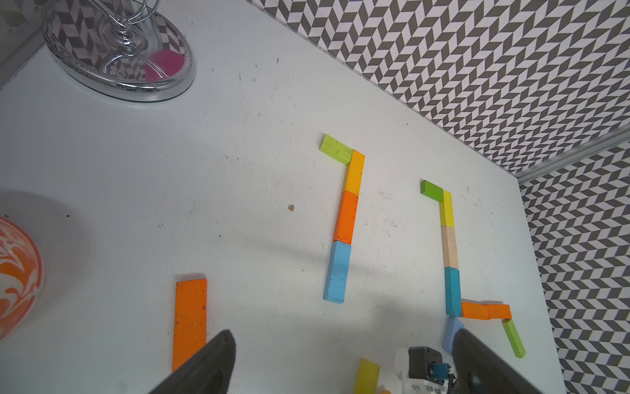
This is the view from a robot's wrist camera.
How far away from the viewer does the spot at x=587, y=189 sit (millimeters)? 676 mm
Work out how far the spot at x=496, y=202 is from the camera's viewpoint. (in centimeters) 67.8 cm
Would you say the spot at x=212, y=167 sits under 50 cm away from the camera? yep
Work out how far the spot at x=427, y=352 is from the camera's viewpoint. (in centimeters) 25.2 cm
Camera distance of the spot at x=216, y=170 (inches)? 12.4 in
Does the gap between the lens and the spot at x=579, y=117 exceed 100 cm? nope
